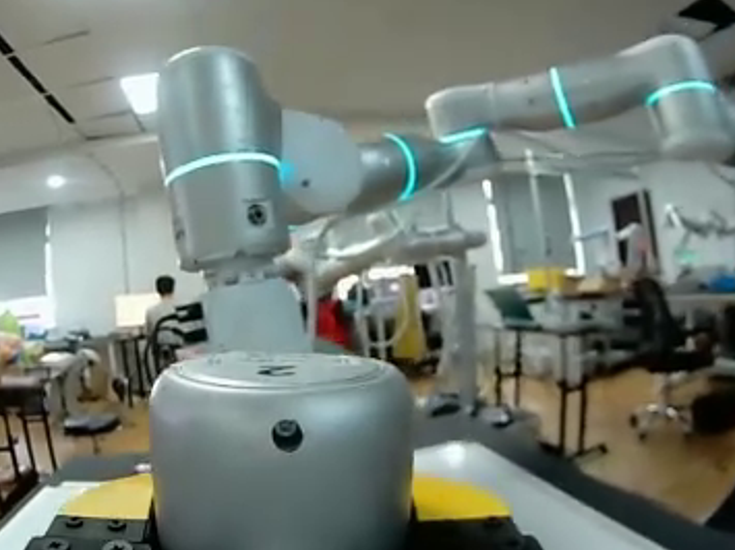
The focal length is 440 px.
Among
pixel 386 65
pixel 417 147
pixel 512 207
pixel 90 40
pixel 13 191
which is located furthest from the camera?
pixel 512 207

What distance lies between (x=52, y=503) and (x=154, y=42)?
267.2cm

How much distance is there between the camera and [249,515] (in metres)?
0.062

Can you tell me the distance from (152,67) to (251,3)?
901 millimetres

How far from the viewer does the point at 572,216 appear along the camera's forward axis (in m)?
4.801

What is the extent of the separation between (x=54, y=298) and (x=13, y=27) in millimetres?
3118

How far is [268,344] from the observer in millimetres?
322

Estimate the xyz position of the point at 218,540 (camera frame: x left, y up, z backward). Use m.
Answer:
(0.024, -0.046, -0.062)

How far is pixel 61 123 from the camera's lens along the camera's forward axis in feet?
9.186

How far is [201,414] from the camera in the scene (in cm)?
6.6

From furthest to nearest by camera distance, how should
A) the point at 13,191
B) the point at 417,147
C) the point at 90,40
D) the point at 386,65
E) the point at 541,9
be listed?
the point at 13,191, the point at 386,65, the point at 541,9, the point at 90,40, the point at 417,147

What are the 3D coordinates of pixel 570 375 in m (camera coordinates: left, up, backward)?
(-1.106, -0.517, -2.141)

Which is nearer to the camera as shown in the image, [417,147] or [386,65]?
[417,147]

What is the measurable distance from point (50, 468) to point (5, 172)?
2946 millimetres

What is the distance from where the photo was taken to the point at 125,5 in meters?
1.766

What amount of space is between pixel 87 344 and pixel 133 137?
212.2 centimetres

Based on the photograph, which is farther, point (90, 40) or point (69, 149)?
point (69, 149)

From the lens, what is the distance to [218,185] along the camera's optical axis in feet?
1.020

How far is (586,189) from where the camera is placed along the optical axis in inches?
191.08

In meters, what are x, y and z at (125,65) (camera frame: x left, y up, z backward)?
(1.533, 1.427, -2.338)

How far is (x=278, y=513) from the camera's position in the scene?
6.3cm

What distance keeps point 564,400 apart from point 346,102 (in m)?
2.897

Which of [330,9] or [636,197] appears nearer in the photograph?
[330,9]
